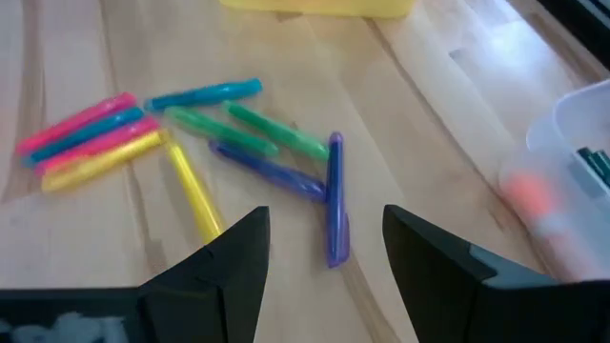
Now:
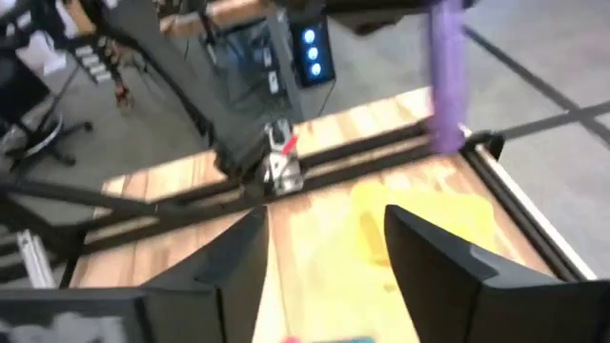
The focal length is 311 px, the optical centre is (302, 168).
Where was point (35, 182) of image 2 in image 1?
out of view
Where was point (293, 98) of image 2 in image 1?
out of view
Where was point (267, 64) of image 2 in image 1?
out of view
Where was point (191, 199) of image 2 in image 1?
out of view
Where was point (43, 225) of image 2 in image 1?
out of view
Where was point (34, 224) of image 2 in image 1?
out of view
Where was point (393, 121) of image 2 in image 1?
out of view
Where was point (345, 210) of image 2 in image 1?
out of view
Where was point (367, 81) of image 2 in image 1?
out of view
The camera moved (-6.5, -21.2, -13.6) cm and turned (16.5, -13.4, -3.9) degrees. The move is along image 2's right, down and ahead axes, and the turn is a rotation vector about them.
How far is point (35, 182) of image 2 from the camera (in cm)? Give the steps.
Match in image 1: out of view, so can't triangulate
Estimated depth ≈ 44.4 cm
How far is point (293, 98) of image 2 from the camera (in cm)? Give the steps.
Match in image 1: out of view, so can't triangulate
Estimated depth ≈ 171.2 cm
